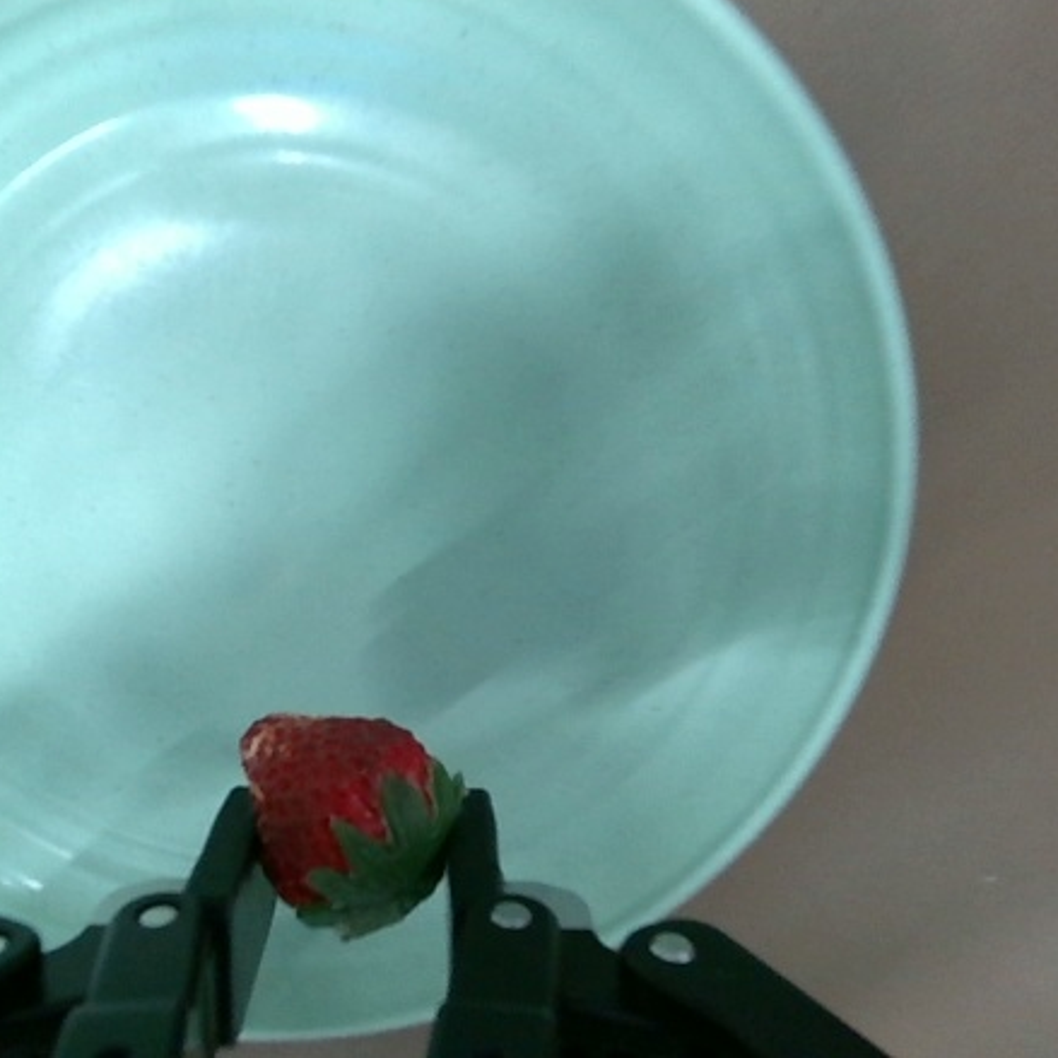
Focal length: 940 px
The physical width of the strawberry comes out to 28 mm.
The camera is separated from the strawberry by 135 mm.
